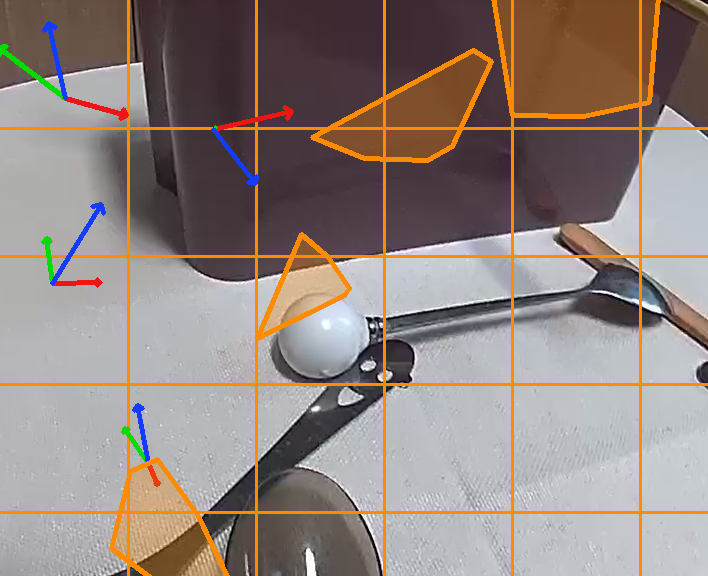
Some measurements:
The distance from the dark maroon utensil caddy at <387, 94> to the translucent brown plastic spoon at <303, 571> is 4.8 inches.
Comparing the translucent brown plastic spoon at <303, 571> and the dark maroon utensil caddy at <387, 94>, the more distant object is the dark maroon utensil caddy.
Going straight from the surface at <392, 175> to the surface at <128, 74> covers 7.4 inches.
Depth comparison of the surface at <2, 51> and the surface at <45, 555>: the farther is the surface at <2, 51>.
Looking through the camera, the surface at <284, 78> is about 6.0 inches away.
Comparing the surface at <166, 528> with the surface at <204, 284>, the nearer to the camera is the surface at <166, 528>.
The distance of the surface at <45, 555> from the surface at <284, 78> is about 4.9 inches.
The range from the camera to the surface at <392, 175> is 7.4 inches.
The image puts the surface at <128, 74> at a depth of 12.0 inches.
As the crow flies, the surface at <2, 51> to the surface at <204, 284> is 8.1 inches.
